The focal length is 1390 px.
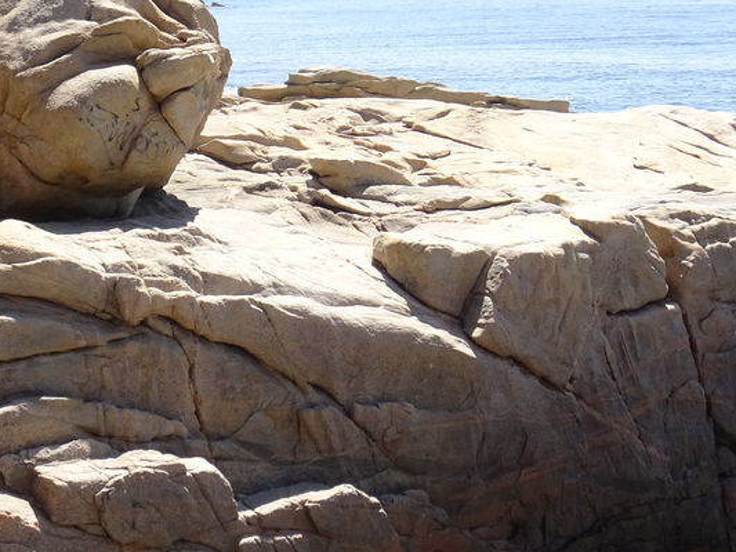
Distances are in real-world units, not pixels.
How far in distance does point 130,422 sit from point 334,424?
1923 mm

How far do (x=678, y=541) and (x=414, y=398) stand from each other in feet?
12.3

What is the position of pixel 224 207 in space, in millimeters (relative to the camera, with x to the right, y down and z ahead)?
(-1620, -769, 15666)

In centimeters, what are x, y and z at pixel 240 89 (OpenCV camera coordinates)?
(-225, -330, 2463)

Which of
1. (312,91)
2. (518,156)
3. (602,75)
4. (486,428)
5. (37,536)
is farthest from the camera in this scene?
(602,75)

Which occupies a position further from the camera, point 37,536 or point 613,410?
point 613,410

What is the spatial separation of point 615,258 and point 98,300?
564 centimetres

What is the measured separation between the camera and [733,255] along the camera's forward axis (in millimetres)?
15692

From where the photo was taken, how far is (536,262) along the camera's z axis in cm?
1385

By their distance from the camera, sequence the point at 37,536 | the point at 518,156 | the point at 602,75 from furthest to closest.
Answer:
the point at 602,75
the point at 518,156
the point at 37,536

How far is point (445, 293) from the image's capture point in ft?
44.9

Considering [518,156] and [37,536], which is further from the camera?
[518,156]

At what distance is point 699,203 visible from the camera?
1648 cm

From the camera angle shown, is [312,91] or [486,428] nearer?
[486,428]

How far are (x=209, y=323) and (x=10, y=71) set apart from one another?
3734 millimetres

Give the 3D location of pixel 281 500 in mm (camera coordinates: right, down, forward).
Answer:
(-747, 1925, 11888)

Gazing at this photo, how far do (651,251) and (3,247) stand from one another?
6.92 metres

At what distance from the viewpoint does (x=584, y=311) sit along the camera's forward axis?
46.7ft

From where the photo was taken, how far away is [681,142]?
66.9 ft

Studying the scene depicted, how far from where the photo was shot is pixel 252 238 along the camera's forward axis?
14.3m

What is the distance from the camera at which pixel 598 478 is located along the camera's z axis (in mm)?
14148

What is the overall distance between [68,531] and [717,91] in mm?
52983

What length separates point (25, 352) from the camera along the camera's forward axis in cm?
1144
